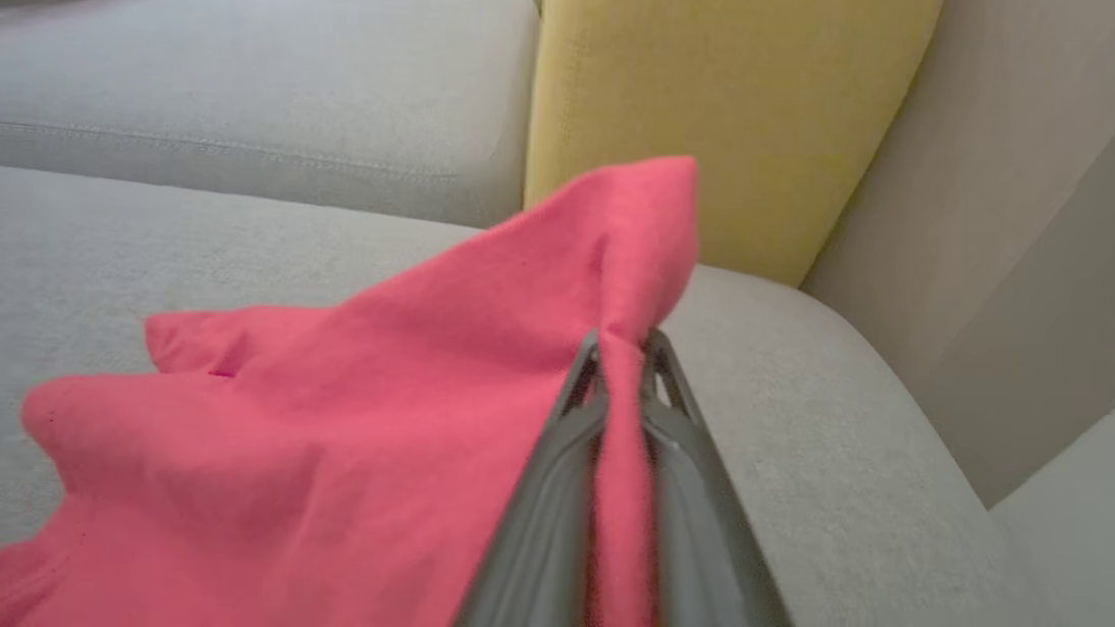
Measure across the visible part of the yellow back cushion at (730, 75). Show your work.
Actual size ≈ 30.8 cm
Endpoints: (539, 57), (905, 92)
Apparent size = √((905 − 539)² + (92 − 57)²) = 368 px
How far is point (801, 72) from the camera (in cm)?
39.6
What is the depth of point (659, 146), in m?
0.43
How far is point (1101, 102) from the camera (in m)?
0.28
